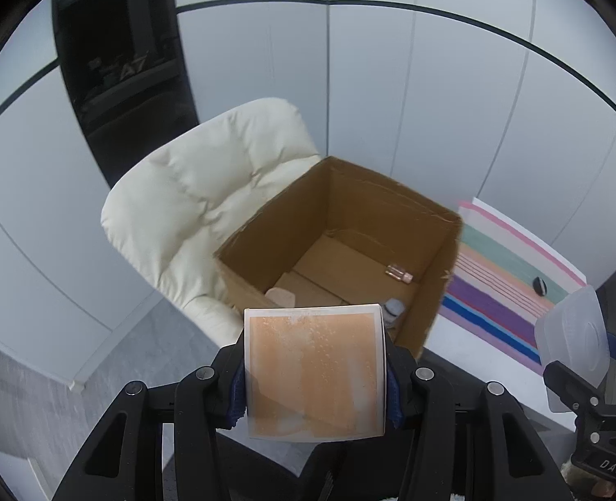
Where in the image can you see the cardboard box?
[446, 247]

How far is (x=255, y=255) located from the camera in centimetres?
39.4

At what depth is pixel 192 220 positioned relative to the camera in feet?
1.449

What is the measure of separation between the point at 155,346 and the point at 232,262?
80.5 cm

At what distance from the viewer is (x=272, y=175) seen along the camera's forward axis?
22.70 inches

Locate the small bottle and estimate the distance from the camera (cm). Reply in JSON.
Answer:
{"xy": [399, 273], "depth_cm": 52.3}

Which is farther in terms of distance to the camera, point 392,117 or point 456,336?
point 392,117

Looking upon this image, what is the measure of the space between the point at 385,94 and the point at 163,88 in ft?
3.039

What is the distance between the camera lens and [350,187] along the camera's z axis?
0.480 m

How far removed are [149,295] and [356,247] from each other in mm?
882

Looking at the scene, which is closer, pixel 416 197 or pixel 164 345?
pixel 416 197

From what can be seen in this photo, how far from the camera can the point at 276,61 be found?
812mm

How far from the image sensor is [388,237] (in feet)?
1.667

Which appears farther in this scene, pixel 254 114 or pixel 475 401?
pixel 254 114

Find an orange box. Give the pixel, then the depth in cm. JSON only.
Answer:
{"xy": [314, 370], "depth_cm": 7.8}

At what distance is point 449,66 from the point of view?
0.682 meters

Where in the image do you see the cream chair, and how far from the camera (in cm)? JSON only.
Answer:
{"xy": [200, 197], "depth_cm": 45.8}

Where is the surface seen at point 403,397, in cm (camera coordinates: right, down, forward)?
(3.0, 4.5, 6.5)

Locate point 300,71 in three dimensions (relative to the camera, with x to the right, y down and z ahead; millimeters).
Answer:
(-38, -816, 939)

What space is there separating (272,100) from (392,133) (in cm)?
78.9

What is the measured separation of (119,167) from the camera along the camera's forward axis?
23.29 inches
